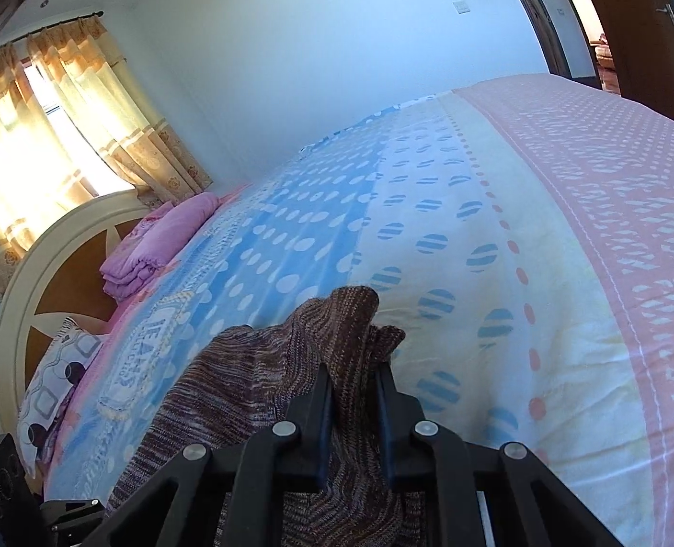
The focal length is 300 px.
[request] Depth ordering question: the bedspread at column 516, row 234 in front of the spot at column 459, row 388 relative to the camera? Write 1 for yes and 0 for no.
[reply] 0
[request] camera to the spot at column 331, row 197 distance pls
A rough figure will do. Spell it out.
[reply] five hundred four millimetres
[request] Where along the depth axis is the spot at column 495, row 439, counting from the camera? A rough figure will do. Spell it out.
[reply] one hundred seventeen millimetres
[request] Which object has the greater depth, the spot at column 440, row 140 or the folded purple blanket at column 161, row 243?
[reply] the folded purple blanket at column 161, row 243
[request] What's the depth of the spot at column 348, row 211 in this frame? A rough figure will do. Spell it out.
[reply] four hundred thirteen millimetres
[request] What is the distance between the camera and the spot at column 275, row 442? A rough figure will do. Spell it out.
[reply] sixty-six millimetres
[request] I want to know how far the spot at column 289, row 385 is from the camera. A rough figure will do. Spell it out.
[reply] one hundred twenty-four millimetres
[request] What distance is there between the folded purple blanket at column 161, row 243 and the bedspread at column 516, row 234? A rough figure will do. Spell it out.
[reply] one thousand one hundred thirty-three millimetres
